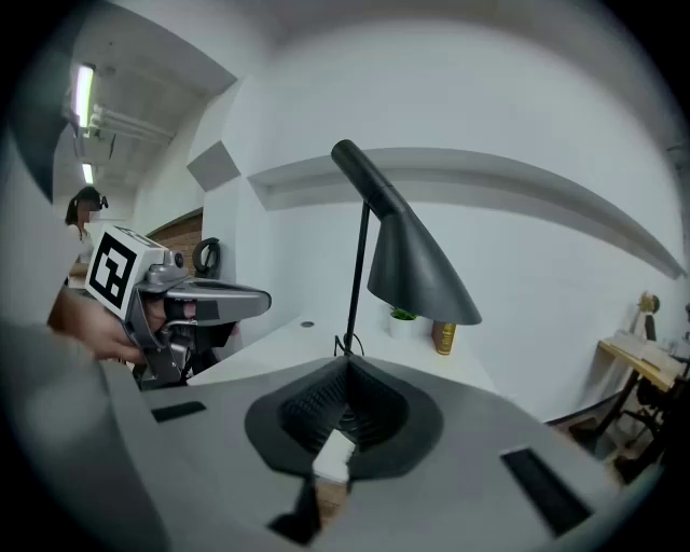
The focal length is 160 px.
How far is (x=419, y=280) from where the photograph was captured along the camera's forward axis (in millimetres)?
162

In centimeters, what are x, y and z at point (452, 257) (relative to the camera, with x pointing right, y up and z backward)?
(43.7, 7.6, -60.7)

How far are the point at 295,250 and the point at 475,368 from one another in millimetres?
916

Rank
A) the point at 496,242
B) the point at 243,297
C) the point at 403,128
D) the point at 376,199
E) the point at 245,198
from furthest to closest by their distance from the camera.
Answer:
1. the point at 245,198
2. the point at 496,242
3. the point at 403,128
4. the point at 376,199
5. the point at 243,297

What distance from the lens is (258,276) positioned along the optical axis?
2.883 ft

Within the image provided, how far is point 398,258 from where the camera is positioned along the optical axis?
177 millimetres

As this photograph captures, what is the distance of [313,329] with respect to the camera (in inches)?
27.26

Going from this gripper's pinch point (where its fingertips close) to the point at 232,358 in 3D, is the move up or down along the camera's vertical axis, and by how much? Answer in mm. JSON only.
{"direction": "down", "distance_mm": 222}

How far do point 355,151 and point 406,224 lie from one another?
0.143m

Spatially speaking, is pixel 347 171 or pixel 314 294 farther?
pixel 314 294

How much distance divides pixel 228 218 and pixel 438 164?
3.376 ft

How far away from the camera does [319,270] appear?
0.792 meters

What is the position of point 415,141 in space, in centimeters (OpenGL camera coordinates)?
(24.1, 47.1, -45.4)

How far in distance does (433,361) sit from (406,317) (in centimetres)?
19.2

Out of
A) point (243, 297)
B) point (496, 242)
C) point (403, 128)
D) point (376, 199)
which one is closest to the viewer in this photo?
point (243, 297)

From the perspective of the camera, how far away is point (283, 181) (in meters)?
0.786

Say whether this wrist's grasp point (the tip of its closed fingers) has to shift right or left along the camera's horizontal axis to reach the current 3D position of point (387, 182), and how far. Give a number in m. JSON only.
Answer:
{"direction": "right", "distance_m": 0.063}

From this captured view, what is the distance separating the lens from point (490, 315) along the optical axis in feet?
1.867

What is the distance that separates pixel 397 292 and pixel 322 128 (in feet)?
2.463

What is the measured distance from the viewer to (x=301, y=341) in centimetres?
59.3

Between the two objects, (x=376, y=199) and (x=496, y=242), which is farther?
(x=496, y=242)

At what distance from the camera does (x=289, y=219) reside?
0.817 meters

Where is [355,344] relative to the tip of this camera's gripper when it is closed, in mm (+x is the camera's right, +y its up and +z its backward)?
(42, -243, -559)

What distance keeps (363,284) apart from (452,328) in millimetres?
399

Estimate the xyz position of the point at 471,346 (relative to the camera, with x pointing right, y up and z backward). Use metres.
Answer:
(0.566, -0.324, -0.599)

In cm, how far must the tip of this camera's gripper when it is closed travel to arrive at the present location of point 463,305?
14.2

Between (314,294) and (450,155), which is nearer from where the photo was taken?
(450,155)
